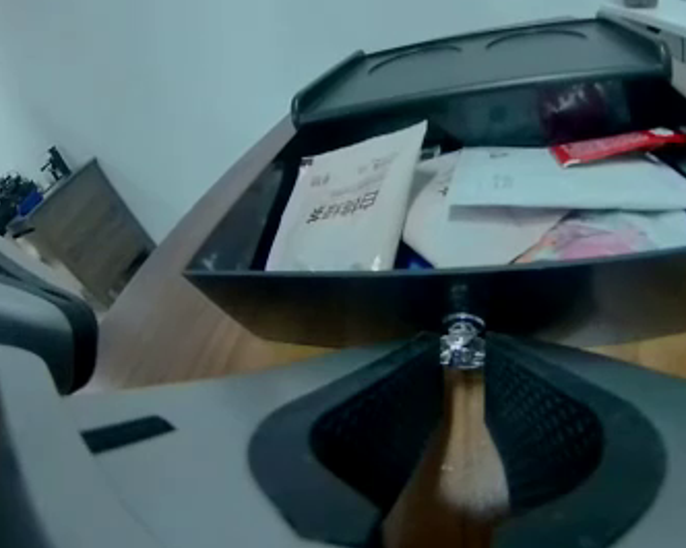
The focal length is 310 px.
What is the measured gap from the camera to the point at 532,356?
0.085 metres

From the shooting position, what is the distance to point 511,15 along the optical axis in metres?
0.503

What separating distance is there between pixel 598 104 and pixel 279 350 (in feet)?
0.701

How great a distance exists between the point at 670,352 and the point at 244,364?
19.4cm

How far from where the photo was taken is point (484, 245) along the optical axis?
11.0 cm

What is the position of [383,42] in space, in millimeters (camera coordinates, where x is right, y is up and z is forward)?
(66, 596, 678)

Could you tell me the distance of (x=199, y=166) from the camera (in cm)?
127.4

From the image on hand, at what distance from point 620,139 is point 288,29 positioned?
0.924m

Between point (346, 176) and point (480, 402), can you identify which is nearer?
point (480, 402)

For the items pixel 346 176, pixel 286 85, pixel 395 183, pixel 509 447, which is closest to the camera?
pixel 509 447

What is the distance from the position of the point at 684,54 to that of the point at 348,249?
2.592ft

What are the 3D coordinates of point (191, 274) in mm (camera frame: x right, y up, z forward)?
(-72, -2, 155)

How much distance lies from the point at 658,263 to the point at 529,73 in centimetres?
12.2

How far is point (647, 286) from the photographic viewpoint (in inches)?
2.92

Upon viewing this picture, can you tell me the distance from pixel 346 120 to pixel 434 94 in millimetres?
61

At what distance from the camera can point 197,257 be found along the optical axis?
161 millimetres

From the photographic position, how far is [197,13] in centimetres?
77.7

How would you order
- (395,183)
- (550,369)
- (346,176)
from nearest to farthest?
(550,369)
(395,183)
(346,176)

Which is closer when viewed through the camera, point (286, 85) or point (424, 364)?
point (424, 364)

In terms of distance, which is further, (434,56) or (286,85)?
(286,85)

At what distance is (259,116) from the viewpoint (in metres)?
0.994

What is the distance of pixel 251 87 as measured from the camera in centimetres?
91.8

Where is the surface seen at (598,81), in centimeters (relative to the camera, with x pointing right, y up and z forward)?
(12.6, 9.5, 10.1)
